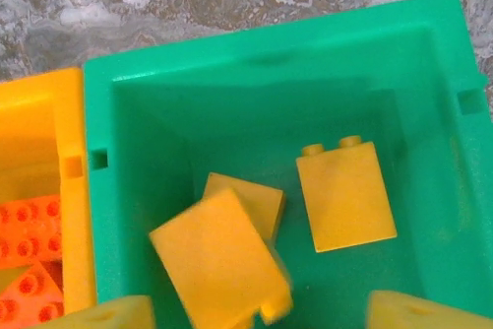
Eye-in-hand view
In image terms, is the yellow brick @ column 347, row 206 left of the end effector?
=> No
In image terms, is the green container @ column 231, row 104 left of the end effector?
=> Yes
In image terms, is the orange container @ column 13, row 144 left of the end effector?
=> Yes
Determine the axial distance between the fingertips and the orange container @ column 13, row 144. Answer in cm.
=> Approx. 8.4 cm
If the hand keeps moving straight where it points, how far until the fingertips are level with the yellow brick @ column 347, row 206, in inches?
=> Approx. 2.3 in
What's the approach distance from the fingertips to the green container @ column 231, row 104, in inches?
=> Approx. 3.0 in
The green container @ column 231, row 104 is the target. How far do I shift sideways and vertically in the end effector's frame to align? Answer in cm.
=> Left by 1.0 cm; up by 3.0 cm
